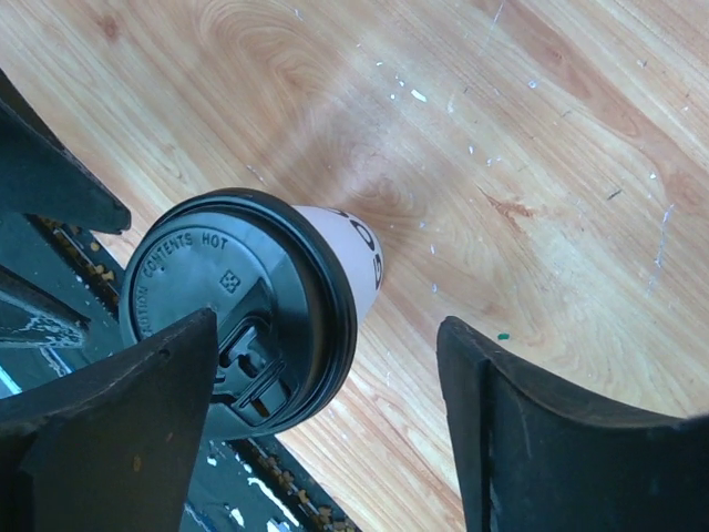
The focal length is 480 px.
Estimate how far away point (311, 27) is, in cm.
25.2
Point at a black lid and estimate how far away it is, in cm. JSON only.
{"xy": [234, 255], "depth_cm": 15.5}
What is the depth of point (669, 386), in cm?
23.0
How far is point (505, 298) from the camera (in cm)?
24.7
